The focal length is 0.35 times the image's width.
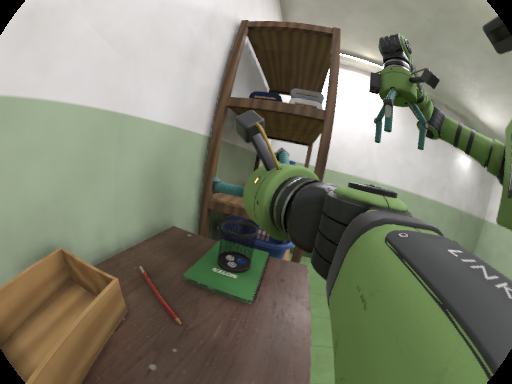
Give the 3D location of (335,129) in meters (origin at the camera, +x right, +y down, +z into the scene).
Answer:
(0.982, -0.772, 1.994)

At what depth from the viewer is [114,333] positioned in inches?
5.72

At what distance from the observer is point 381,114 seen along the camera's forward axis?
298 mm

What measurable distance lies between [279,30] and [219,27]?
280mm

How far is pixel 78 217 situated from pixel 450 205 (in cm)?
372.5

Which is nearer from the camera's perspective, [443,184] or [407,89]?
[407,89]

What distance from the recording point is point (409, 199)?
1864mm

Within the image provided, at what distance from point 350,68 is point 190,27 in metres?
2.371

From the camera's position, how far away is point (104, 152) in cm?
26.8

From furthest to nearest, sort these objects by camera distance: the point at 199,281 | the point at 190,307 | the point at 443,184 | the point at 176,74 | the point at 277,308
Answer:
the point at 443,184
the point at 176,74
the point at 199,281
the point at 277,308
the point at 190,307

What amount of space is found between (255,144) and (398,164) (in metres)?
2.534

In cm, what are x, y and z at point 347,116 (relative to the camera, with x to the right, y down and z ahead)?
(114.7, -94.7, 193.2)

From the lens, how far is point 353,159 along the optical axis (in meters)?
1.996

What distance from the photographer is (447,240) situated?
36mm

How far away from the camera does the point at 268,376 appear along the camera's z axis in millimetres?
151

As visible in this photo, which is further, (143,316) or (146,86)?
(146,86)

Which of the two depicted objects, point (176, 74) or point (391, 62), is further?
point (176, 74)

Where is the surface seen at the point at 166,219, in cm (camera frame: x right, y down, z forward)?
(-29.2, 9.0, 53.6)

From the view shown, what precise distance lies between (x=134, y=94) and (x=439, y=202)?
3389 millimetres

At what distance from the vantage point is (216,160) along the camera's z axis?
0.705 m

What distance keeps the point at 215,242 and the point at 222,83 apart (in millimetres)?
629

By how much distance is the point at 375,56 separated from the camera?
137.0 centimetres

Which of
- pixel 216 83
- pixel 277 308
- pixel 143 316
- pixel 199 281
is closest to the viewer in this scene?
pixel 143 316
